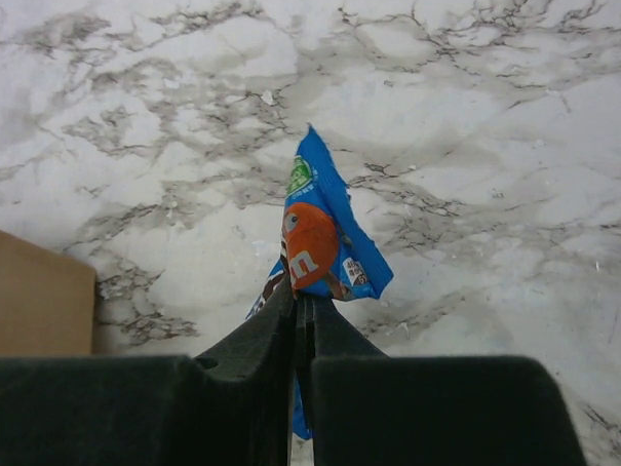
relative depth point column 249, row 199 wrt the packet at pixel column 322, row 238:
173 mm
deeper of point column 29, row 321 and point column 199, row 34:
point column 199, row 34
point column 338, row 84 distance from lens:
292 mm
the packet at pixel column 322, row 238 to point column 402, row 63 dist:
203 mm
point column 50, row 312 observed depth:
281 mm
